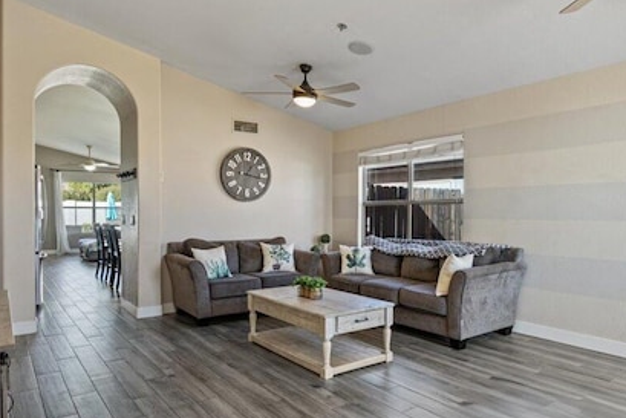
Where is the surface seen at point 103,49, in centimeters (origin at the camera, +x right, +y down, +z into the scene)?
(-237, -181, 530)

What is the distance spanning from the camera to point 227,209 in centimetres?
627

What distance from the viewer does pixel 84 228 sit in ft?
46.9

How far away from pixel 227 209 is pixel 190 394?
3.45m

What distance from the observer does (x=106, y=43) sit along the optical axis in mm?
5327

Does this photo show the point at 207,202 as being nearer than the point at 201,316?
No

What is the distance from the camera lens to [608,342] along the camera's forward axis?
3.74 m

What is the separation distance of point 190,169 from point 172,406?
3643 millimetres

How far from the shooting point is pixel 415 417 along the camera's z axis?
8.67ft

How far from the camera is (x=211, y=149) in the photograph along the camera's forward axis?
6172mm

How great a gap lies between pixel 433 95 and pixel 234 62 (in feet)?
7.87

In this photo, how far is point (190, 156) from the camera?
5988mm

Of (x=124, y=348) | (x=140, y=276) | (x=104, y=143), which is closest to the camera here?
(x=124, y=348)

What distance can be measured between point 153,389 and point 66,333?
7.00 ft

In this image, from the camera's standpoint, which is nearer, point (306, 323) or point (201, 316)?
point (306, 323)

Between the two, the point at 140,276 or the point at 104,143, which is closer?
the point at 140,276

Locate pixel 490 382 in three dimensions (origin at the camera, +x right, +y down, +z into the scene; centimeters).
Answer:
(137, 133, 317)

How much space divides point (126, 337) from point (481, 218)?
4.04 metres

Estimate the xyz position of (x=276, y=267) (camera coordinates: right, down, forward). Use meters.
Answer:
(-0.46, 0.78, 5.80)

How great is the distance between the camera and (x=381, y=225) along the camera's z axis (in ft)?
21.1

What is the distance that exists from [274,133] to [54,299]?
4.02 meters

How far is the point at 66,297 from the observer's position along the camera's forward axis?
6.76 m

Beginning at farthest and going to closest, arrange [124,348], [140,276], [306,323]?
[140,276], [124,348], [306,323]
